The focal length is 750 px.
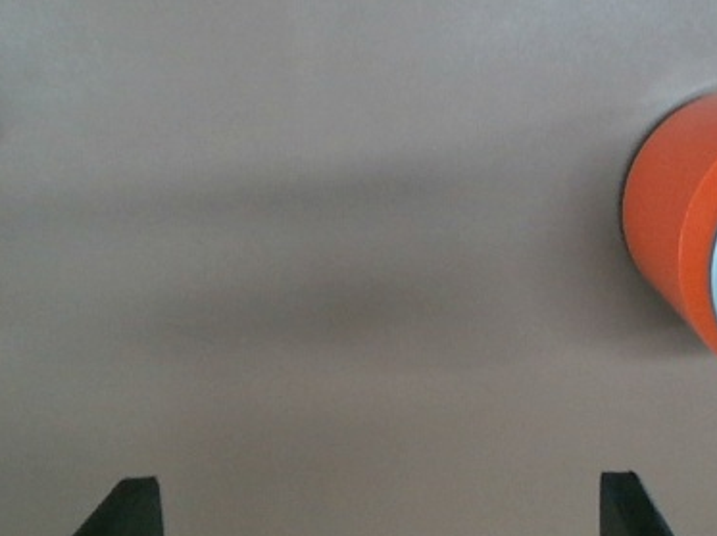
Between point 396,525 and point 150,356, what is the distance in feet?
0.879

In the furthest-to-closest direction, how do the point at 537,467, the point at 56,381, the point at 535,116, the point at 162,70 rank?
the point at 56,381 > the point at 537,467 > the point at 162,70 > the point at 535,116

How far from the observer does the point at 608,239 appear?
595mm

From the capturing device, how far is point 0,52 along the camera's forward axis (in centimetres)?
63.4

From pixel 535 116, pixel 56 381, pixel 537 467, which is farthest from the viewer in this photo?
pixel 56 381

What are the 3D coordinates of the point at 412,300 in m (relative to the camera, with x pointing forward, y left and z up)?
(0.634, -0.047, -0.027)

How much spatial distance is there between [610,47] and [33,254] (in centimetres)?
51.8

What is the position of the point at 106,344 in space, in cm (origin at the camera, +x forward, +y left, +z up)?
(68.7, 22.0, -6.7)

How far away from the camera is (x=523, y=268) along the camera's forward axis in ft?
2.007

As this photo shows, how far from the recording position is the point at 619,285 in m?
0.603

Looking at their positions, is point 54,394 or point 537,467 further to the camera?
point 54,394

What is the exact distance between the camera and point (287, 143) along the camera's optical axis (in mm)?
615

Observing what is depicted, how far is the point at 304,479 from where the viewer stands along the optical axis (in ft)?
2.275

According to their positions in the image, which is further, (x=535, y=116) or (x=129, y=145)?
(x=129, y=145)

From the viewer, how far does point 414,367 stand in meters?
0.649

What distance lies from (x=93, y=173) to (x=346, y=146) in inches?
8.62

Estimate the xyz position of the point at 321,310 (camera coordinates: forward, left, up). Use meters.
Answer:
(0.648, 0.030, -0.035)

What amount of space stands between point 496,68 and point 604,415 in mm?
310

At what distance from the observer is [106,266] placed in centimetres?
66.9

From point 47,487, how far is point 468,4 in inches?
22.79

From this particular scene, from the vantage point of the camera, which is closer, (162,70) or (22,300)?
(162,70)

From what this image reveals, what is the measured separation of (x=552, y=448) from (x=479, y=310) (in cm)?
14.2

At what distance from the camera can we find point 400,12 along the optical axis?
22.59 inches
